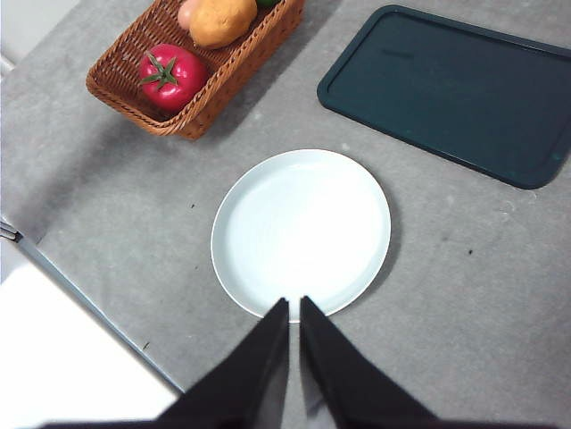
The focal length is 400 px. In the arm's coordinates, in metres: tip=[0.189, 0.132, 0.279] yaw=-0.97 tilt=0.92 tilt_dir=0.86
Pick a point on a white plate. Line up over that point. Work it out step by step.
White plate: pixel (302, 227)
Where the gripper would land: (386, 393)
Error right in the picture ≈ -0.067 m
Error up in the picture ≈ 0.156 m
Picture right, in the arm's axes = (cos(yaw), sin(yaw)) = (cos(-0.97), sin(-0.97)) = (0.565, -0.825)
Picture up, in the arm's axes = (-sin(yaw), cos(yaw)) = (0.825, 0.565)
Move = error right × picture right + error up × picture up = -0.067 × (0.565, -0.825) + 0.156 × (0.825, 0.565) = (0.091, 0.143) m
New position = tip + move = (0.189, 0.132) + (0.091, 0.143) = (0.280, 0.275) m
Length of the move = √(0.091² + 0.143²) = 0.169 m
Lined up before the move (within 0.02 m)? 0.169 ≥ 0.02, so no
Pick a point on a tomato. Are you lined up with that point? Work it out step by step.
Tomato: pixel (173, 73)
Where the gripper would land: (386, 393)
Error right in the picture ≈ -0.209 m
Error up in the picture ≈ 0.352 m
Picture right, in the arm's axes = (cos(yaw), sin(yaw)) = (cos(-0.97), sin(-0.97)) = (0.565, -0.825)
Picture up, in the arm's axes = (-sin(yaw), cos(yaw)) = (0.825, 0.565)
Move = error right × picture right + error up × picture up = -0.209 × (0.565, -0.825) + 0.352 × (0.825, 0.565) = (0.172, 0.371) m
New position = tip + move = (0.189, 0.132) + (0.172, 0.371) = (0.361, 0.503) m
Length of the move = √(0.172² + 0.371²) = 0.409 m
Lined up (within 0.02 m)? 0.409 ≥ 0.02, so no
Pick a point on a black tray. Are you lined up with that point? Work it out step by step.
Black tray: pixel (476, 96)
Where the gripper would land: (386, 393)
Error right in the picture ≈ 0.124 m
Error up in the picture ≈ 0.282 m
Picture right, in the arm's axes = (cos(yaw), sin(yaw)) = (cos(-0.97), sin(-0.97)) = (0.565, -0.825)
Picture up, in the arm's axes = (-sin(yaw), cos(yaw)) = (0.825, 0.565)
Move = error right × picture right + error up × picture up = 0.124 × (0.565, -0.825) + 0.282 × (0.825, 0.565) = (0.303, 0.057) m
New position = tip + move = (0.189, 0.132) + (0.303, 0.057) = (0.492, 0.189) m
Length of the move = √(0.303² + 0.057²) = 0.308 m
Lined up (within 0.02 m)? 0.308 ≥ 0.02, so no
